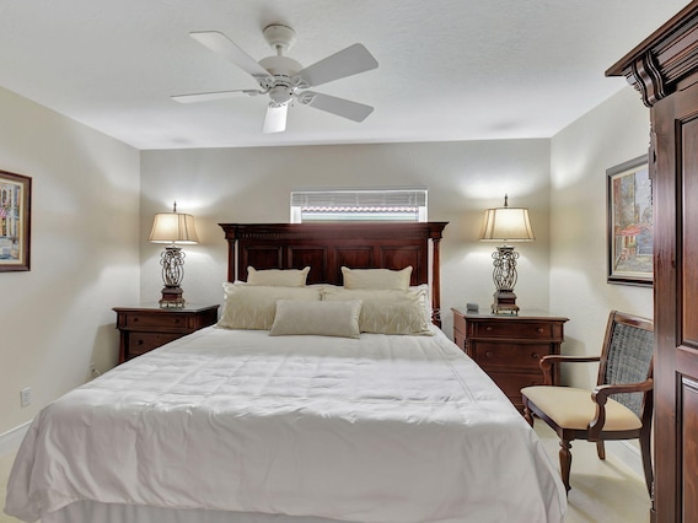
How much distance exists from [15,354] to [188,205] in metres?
1.95

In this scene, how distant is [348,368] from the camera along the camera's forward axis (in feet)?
7.14

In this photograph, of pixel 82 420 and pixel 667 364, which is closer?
pixel 667 364

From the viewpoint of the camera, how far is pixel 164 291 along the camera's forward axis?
382 cm

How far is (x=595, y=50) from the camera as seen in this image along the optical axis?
2263 millimetres

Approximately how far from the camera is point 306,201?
4.08m

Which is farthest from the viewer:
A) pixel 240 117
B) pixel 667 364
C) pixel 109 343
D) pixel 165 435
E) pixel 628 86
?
pixel 109 343

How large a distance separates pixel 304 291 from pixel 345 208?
112 cm

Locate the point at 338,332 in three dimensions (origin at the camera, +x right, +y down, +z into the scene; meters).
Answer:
(-0.08, 0.50, 2.90)

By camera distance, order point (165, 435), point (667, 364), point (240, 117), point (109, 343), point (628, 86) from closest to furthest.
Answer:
point (667, 364) < point (165, 435) < point (628, 86) < point (240, 117) < point (109, 343)

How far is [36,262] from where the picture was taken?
302 centimetres

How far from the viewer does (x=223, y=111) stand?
10.3ft

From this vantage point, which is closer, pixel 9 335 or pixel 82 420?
pixel 82 420

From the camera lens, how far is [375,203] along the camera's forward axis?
13.2ft

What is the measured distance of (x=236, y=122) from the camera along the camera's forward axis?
3375 mm

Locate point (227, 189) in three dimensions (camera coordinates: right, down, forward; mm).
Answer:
(-1237, -733, 4114)

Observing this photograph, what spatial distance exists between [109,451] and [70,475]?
0.61 ft

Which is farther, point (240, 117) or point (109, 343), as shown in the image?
point (109, 343)

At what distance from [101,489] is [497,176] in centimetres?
373

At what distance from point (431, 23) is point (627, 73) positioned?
957 millimetres

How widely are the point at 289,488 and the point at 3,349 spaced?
99.6 inches

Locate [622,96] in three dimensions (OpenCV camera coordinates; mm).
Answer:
(1822, -1103, 2752)

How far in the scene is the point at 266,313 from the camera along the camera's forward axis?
3.16 meters
